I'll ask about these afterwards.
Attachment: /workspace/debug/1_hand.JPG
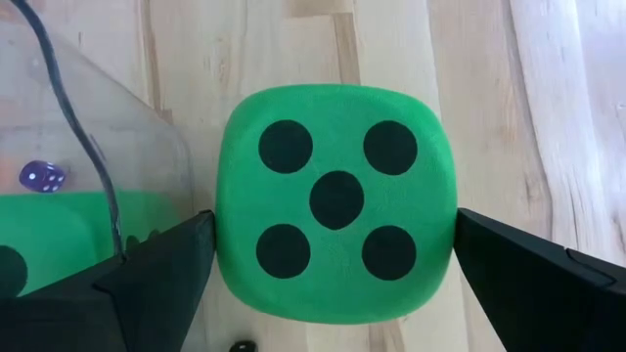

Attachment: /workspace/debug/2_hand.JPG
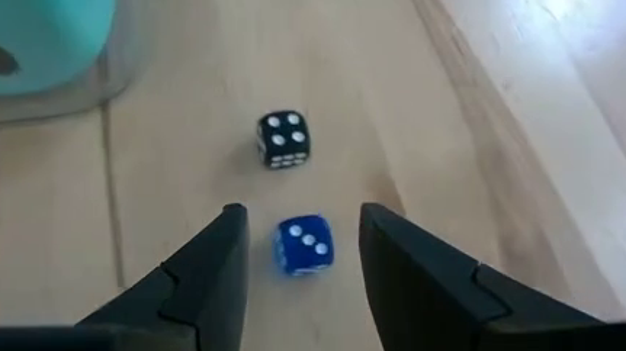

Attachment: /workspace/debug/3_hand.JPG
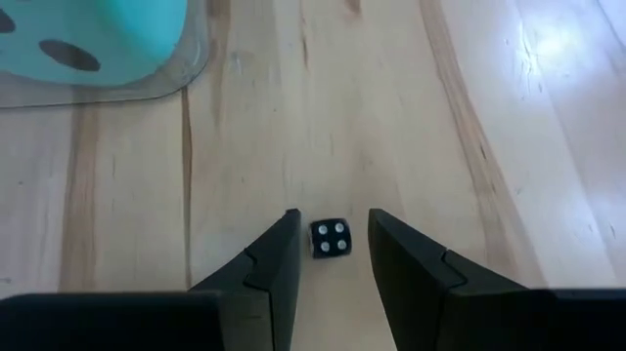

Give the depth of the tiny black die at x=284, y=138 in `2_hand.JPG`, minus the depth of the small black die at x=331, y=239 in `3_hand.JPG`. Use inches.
1.0 inches
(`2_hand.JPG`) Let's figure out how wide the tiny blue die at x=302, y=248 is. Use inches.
0.6 inches
